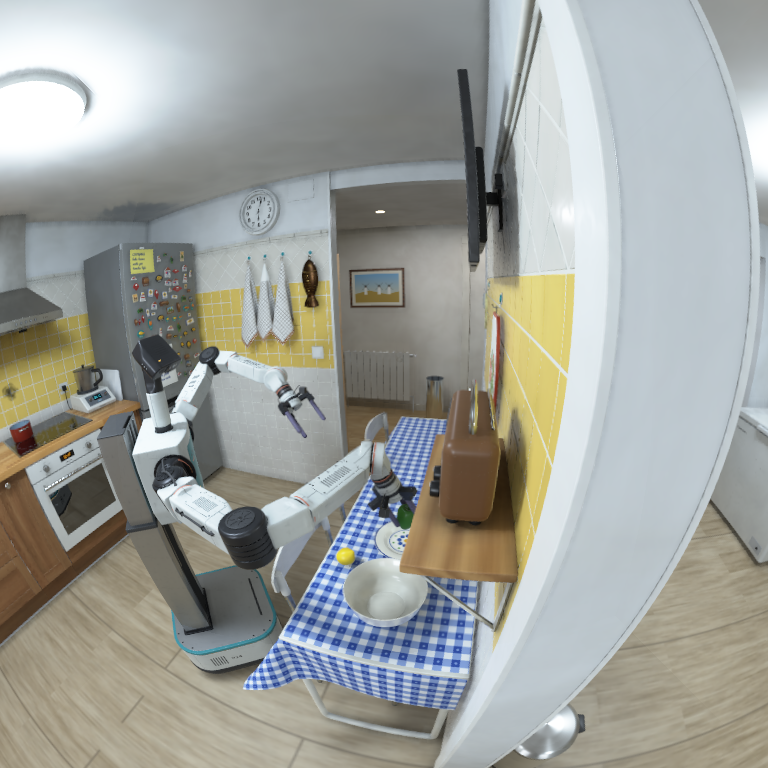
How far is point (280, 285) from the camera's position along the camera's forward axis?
2.169 metres

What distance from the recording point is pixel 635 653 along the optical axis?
3.181ft

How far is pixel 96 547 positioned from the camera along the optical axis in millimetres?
1563

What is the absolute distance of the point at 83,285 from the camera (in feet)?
6.068

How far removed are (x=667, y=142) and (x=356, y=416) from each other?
3.999 metres

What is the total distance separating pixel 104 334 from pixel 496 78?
2711mm

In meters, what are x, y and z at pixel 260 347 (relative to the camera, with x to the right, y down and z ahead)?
(-0.915, -0.270, 2.417)

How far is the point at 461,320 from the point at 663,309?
370.5 cm

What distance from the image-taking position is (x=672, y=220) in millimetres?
148

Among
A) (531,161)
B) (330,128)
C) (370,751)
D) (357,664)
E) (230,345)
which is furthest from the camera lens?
(230,345)

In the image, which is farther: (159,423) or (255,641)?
(255,641)

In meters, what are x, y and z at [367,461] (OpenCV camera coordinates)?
(-0.041, 0.193, 0.836)

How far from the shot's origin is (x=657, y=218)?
15.1 centimetres

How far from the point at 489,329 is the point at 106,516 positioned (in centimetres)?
262.5

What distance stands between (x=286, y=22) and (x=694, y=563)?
3225 mm

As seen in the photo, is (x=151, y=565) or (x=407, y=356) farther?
(x=407, y=356)

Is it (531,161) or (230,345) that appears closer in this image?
(531,161)

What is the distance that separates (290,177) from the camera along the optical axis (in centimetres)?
195.8

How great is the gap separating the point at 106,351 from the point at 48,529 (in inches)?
52.62

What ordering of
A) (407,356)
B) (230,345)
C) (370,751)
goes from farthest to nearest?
(407,356), (230,345), (370,751)

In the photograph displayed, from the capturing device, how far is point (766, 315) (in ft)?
4.834

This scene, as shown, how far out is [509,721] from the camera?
364mm

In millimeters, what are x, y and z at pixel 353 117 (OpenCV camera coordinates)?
(-132, -1155, 1168)
